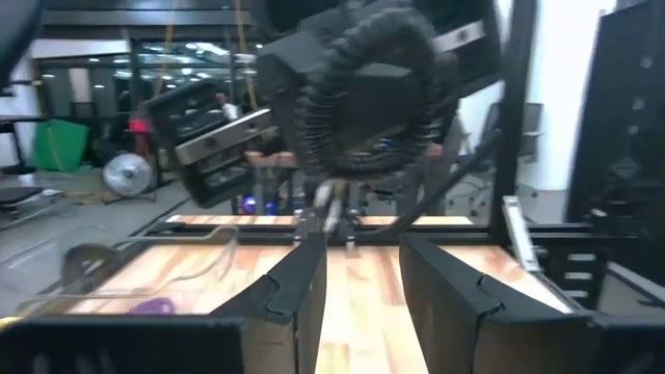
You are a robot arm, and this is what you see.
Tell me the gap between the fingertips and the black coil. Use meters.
Approximately 0.065 m.
